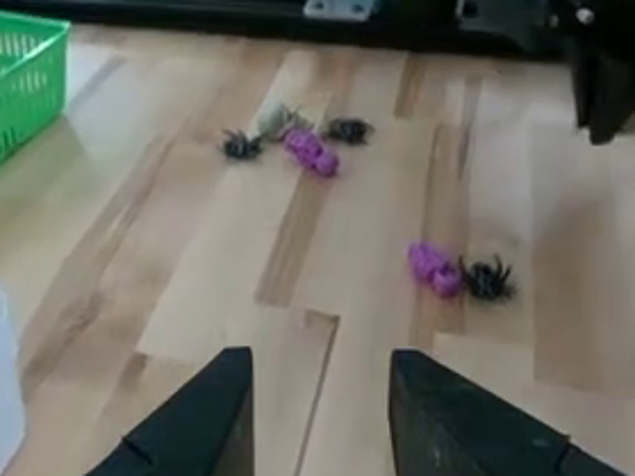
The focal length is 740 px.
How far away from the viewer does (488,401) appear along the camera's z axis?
8.8cm

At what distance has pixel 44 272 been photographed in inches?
14.46

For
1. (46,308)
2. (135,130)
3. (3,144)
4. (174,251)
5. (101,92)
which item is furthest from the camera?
(101,92)

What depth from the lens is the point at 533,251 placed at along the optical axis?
0.386 m

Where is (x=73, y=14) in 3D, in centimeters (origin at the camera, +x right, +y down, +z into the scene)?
(-20.0, -18.3, 59.1)

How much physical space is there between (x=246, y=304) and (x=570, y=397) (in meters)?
0.148

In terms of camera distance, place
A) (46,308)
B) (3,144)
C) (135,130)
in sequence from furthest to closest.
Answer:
1. (135,130)
2. (3,144)
3. (46,308)

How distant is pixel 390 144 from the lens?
460 mm

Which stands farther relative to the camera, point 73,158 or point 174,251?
point 73,158

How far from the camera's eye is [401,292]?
1.183ft

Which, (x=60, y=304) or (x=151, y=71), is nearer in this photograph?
(x=60, y=304)

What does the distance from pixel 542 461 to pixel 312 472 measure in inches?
8.79

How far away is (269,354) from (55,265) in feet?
0.418

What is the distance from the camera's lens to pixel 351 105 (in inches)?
19.54

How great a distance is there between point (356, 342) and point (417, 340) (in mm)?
28

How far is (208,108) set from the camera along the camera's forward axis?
19.39 inches

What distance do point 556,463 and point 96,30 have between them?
58.0 cm

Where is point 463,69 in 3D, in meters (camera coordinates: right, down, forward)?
(0.102, -0.119, 0.535)

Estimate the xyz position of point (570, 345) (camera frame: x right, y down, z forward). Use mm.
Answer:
(111, 48, 337)

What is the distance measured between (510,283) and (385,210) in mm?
80

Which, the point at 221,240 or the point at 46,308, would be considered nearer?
the point at 46,308

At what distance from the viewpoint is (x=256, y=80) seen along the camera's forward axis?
520 millimetres

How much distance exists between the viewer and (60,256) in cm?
37.7
